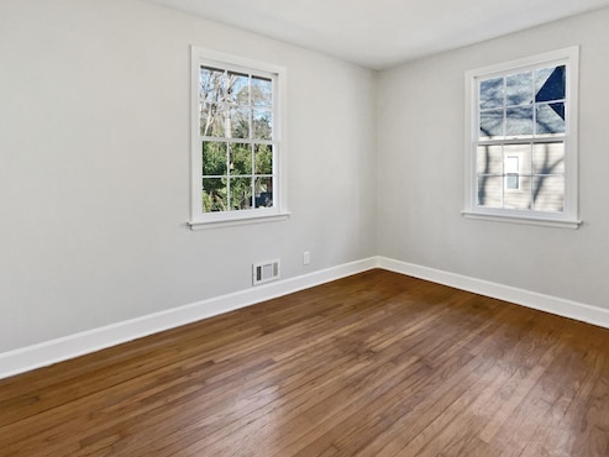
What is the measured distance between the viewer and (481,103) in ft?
12.5

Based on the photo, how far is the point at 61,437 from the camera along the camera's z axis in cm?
191

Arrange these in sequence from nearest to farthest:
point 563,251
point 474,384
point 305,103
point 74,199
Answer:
point 474,384
point 74,199
point 563,251
point 305,103

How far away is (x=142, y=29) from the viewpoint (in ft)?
9.62

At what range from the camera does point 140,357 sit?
270cm

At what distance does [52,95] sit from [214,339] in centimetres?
208

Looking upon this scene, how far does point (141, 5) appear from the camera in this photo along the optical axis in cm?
291

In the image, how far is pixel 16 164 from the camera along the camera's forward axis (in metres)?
2.51

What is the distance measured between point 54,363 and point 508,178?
13.8 feet

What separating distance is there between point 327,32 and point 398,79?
136 cm

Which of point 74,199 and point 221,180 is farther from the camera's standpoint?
point 221,180

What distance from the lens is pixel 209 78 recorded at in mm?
3373

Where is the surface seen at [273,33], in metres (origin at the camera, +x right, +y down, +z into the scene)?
(-0.29, -1.88, 3.56)

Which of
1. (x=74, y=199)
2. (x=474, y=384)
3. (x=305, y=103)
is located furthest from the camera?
(x=305, y=103)

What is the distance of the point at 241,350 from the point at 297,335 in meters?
0.47

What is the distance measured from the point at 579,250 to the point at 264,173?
3.02 meters

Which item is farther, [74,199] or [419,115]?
[419,115]

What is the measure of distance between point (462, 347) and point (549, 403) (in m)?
0.72

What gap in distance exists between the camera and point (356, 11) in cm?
306

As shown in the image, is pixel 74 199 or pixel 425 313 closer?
pixel 74 199

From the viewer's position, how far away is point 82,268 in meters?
2.79

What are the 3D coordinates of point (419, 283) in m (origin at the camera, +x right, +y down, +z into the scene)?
(1.36, 0.65, 4.25)

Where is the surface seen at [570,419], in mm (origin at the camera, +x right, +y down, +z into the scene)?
(1406, 1007, 1866)
